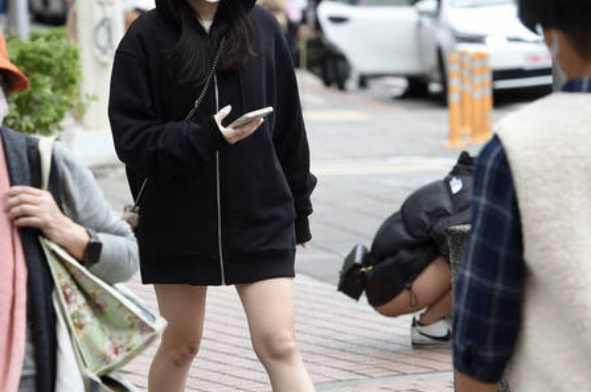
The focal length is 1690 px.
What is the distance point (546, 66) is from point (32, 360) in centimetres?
1535

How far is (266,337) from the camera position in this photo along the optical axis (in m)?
5.04

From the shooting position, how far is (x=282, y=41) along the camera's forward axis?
522cm

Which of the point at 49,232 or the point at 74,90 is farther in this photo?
the point at 74,90

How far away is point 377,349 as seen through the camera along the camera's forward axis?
7999mm

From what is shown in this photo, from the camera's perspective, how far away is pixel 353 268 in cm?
763

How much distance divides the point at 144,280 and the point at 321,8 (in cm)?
1692

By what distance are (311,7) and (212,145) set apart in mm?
23946

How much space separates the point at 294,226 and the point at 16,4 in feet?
44.5

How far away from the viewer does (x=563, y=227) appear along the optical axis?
9.47 ft

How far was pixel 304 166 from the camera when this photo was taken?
528 cm

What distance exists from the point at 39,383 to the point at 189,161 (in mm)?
1427

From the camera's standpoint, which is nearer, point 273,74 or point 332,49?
point 273,74

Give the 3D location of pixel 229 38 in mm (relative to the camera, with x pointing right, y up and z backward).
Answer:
(-198, 471, -5064)

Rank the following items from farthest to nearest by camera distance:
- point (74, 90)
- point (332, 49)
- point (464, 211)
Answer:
1. point (332, 49)
2. point (74, 90)
3. point (464, 211)

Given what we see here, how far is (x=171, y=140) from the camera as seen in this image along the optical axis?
4.90 m

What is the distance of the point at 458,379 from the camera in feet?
10.2

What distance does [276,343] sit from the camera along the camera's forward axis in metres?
5.03

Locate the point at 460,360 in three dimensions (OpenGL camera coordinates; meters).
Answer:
(0.30, -0.30, -3.06)

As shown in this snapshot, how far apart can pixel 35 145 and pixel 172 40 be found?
4.69 ft

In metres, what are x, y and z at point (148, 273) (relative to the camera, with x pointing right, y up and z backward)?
(-0.45, -0.24, -5.21)

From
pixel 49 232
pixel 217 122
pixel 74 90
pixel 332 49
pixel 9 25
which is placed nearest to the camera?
pixel 49 232

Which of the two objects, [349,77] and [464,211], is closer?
[464,211]
